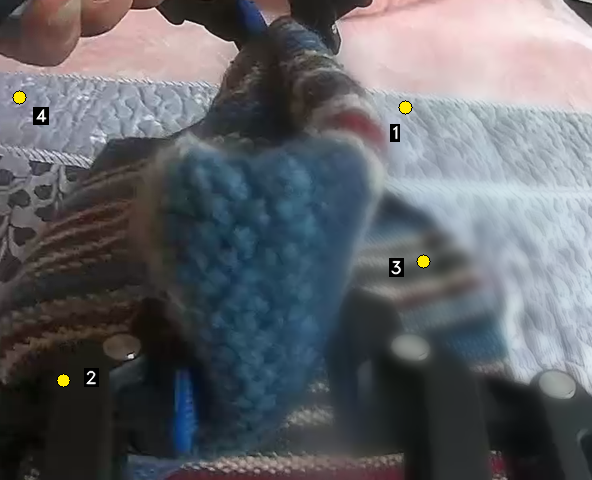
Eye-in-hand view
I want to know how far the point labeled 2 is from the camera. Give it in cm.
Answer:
~7.2 cm.
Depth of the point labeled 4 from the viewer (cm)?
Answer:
~45.5 cm.
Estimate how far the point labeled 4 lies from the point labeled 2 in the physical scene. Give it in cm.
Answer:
~49.6 cm.
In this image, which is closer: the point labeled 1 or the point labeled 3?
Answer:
The point labeled 3.
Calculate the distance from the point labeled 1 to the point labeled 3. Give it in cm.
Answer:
~23.3 cm.
